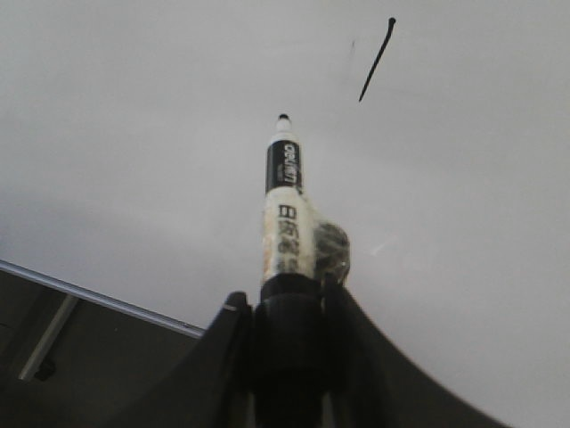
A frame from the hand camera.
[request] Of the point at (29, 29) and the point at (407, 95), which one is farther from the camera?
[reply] the point at (29, 29)
